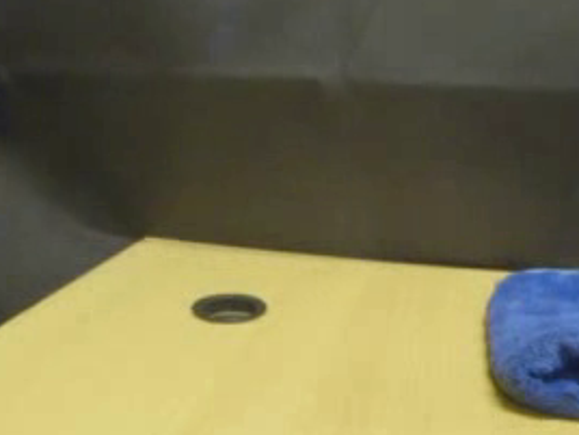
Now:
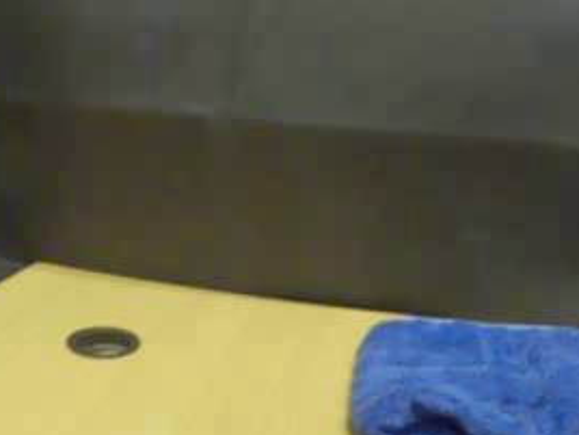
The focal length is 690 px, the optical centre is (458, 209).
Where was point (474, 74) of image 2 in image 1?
out of view
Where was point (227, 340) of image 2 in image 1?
[355, 301]
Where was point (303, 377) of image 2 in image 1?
[439, 331]
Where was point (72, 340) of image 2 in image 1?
[196, 308]
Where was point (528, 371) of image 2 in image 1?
out of view
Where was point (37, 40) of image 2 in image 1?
[144, 14]
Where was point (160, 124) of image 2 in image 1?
[276, 91]
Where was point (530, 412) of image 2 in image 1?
out of view
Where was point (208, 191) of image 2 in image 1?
[327, 156]
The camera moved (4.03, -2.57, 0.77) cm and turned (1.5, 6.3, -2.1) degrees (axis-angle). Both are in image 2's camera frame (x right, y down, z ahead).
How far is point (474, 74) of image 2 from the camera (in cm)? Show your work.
In image 1: out of view, so can't triangulate
Estimated depth ≈ 59.6 cm
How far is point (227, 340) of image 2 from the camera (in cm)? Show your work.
In image 1: (355, 301)
Lens distortion: too large to triangulate
Estimated depth ≈ 53.4 cm
